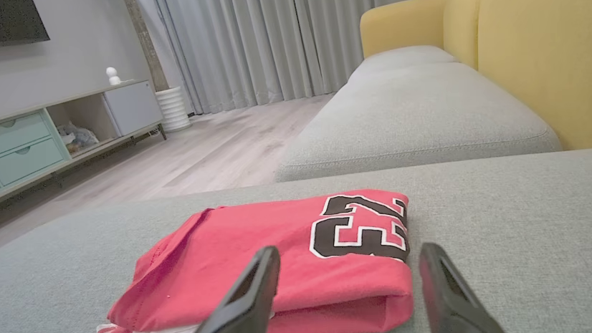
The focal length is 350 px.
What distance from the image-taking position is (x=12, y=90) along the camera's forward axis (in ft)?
8.017

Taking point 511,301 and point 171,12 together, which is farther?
point 171,12

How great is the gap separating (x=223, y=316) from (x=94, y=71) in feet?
11.191

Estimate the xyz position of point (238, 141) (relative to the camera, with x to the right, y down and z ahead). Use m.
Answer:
(-0.389, -0.162, 2.578)

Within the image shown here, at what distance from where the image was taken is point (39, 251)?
1.517ft

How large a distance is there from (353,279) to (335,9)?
368.3 centimetres

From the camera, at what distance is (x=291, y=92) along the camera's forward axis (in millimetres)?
3908

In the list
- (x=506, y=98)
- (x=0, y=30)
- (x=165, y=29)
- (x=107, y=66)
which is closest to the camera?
(x=506, y=98)

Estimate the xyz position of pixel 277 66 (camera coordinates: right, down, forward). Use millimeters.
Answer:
(-168, -992, 3863)

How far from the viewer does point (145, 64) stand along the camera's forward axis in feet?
11.758

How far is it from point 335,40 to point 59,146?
2467 millimetres

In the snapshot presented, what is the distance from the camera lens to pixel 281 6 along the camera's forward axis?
367.2cm

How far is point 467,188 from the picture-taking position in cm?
33.3

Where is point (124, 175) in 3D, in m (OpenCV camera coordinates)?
(-1.051, 0.070, 2.354)

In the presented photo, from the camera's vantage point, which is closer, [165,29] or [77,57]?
[77,57]

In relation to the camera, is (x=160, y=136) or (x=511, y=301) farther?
(x=160, y=136)

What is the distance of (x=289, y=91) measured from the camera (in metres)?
3.908

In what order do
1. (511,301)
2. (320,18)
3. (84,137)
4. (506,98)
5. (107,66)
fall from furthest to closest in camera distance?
1. (320,18)
2. (107,66)
3. (84,137)
4. (506,98)
5. (511,301)

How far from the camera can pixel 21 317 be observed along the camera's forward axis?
1.042ft

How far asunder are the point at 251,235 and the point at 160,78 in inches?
140.96

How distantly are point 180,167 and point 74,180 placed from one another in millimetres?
806

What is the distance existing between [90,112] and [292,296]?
2959 millimetres

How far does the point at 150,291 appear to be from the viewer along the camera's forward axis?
25.1cm
